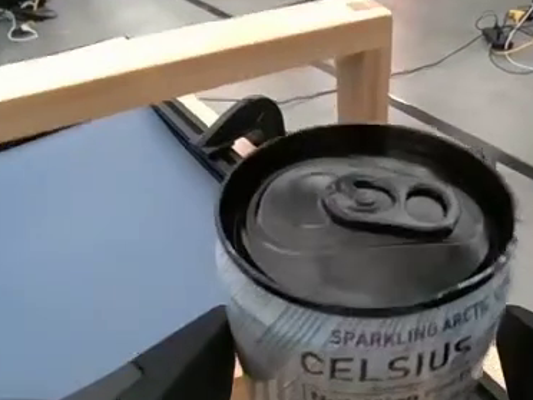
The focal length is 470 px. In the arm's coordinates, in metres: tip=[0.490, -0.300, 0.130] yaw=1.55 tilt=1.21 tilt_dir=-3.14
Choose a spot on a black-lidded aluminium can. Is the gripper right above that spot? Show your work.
Black-lidded aluminium can: at (366, 210)
Where the gripper would land: (371, 326)
Error right in the image ≈ -0.001 m
Error up in the image ≈ 0.005 m
Image right, in the arm's axes = (cos(yaw), sin(yaw)) = (cos(1.55), sin(1.55)) = (0.021, 1.000)
Image up, in the arm's axes = (-sin(yaw), cos(yaw)) = (-1.000, 0.021)
Move = error right × image right + error up × image up = -0.001 × (0.021, 1.000) + 0.005 × (-1.000, 0.021) = (-0.005, -0.001) m
Target = tip + move = (0.490, -0.300) + (-0.005, -0.001) = (0.485, -0.301) m
Distance to move = √((-0.005)² + (-0.001)²) = 0.005 m
Lined up (within 0.02 m)? 0.005 < 0.02, so yes
